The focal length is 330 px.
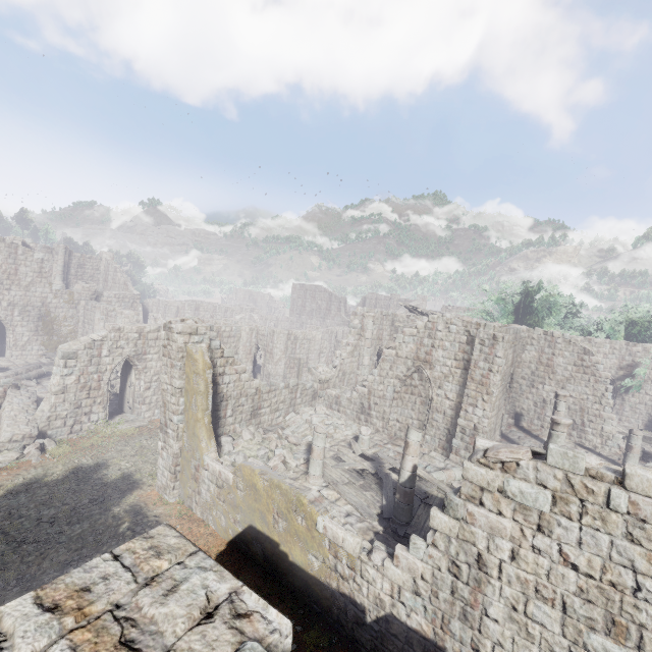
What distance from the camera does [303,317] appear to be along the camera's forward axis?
2222 inches

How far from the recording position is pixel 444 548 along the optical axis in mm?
6961

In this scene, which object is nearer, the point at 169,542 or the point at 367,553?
the point at 169,542

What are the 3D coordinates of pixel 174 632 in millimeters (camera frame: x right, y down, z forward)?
(-801, 1620, 1726)

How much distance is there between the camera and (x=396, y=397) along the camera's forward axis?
59.2ft

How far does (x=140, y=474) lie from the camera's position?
15055 mm

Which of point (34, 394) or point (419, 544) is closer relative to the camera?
point (419, 544)

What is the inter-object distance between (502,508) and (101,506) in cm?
1412

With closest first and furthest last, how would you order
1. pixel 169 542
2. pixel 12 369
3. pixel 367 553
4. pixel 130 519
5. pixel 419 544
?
pixel 169 542 → pixel 419 544 → pixel 367 553 → pixel 130 519 → pixel 12 369

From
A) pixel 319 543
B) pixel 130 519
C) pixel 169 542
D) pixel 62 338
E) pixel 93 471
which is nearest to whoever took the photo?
pixel 169 542

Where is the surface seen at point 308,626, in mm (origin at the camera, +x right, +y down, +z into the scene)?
(-470, 7909, 8594)

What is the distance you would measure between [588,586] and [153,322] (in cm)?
3855

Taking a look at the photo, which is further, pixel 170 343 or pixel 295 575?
pixel 170 343

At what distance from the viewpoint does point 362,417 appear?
19344 millimetres

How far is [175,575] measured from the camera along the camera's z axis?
6.79ft

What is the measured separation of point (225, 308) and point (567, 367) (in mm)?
44318

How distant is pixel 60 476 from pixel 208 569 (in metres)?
17.2

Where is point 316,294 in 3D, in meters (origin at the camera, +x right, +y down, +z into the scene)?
(-1.60, -5.15, 54.00)

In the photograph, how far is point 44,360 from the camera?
105 feet

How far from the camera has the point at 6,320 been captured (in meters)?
30.1

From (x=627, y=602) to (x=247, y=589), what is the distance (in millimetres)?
6832

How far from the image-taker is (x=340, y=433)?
57.0ft

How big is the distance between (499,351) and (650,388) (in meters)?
21.6
